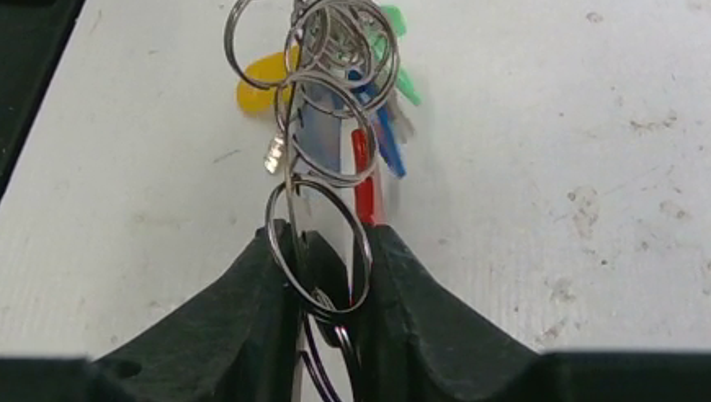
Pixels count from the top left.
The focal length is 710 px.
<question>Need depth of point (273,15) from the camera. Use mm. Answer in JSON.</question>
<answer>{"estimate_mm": 323}</answer>
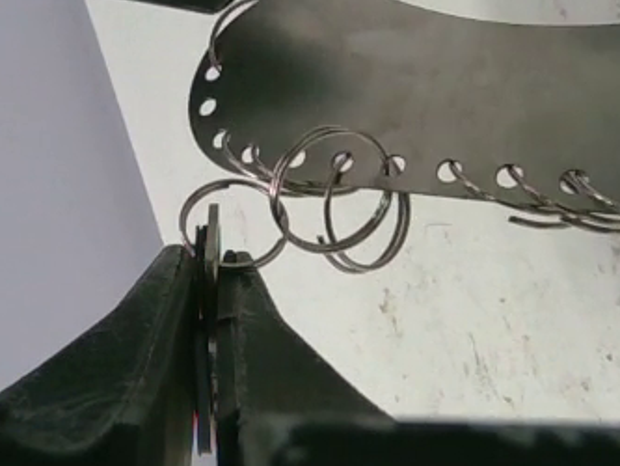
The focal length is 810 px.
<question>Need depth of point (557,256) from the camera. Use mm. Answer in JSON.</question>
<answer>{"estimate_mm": 243}</answer>
